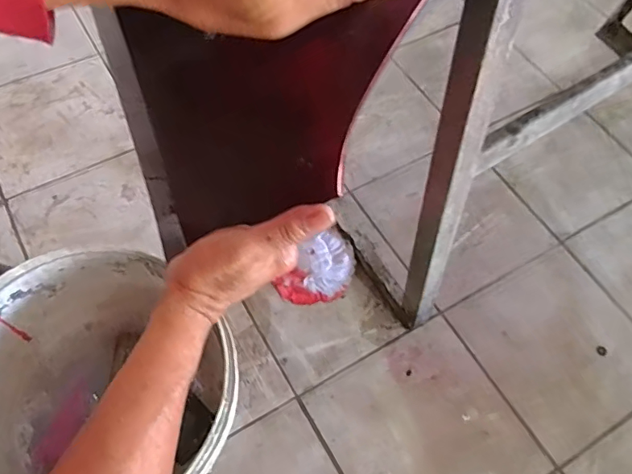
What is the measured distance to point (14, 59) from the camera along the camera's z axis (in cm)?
111.9

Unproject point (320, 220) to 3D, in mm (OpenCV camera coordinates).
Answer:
(3, -10, 324)

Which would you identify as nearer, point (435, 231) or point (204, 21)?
point (204, 21)

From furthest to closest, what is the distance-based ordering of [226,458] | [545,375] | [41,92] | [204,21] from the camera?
[41,92], [545,375], [226,458], [204,21]

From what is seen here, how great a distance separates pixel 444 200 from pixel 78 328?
0.519 m

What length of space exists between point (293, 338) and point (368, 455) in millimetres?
220

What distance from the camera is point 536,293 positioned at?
0.938 meters

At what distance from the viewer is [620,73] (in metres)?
0.710

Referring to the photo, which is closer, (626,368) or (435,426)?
(435,426)

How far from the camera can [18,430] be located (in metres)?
0.610

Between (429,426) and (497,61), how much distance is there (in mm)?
554

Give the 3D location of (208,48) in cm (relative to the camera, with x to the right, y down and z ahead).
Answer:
(-16.5, -28.5, 76.5)

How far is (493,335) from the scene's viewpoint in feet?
2.946

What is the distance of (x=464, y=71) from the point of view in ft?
1.702

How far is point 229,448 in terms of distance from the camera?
0.766m

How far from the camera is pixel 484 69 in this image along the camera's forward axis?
50.4 centimetres

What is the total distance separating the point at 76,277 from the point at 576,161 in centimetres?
100.5

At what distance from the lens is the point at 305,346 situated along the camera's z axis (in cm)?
85.1

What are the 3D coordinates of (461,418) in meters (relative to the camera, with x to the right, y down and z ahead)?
(0.231, 0.290, 0.807)

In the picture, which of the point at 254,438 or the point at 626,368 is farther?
the point at 626,368

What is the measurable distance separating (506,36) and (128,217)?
2.351 feet

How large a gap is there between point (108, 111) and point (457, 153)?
0.775 metres

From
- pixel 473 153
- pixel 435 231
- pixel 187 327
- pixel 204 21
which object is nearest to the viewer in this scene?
pixel 204 21
